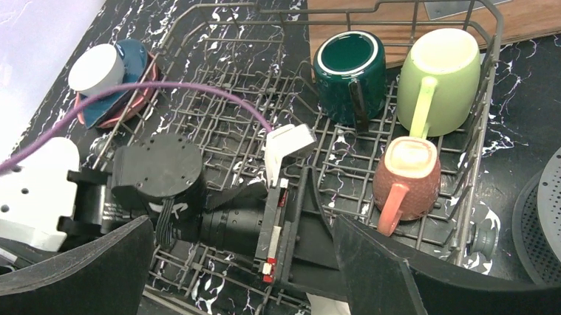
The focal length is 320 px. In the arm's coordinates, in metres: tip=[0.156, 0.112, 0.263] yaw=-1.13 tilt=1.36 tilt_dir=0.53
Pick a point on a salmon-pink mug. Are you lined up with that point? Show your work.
Salmon-pink mug: at (407, 177)
Going straight down, the gripper lands at: (299, 270)
Gap right in the image ≈ 0.098 m
Gap up in the image ≈ 0.083 m
Image right, in the arm's axes = (cos(yaw), sin(yaw)) = (cos(-1.13), sin(-1.13)) = (0.427, -0.904)
Image up, in the arm's axes = (-sin(yaw), cos(yaw)) = (0.904, 0.427)
Move = gap right * image right + gap up * image up = 0.098 * (0.427, -0.904) + 0.083 * (0.904, 0.427) = (0.117, -0.053) m
Target = tip + move = (0.156, 0.112) + (0.117, -0.053) = (0.273, 0.059) m
Length of the move = sqrt(0.117^2 + (-0.053)^2) = 0.128 m
Lined up (within 0.02 m)? 0.128 >= 0.02, so no
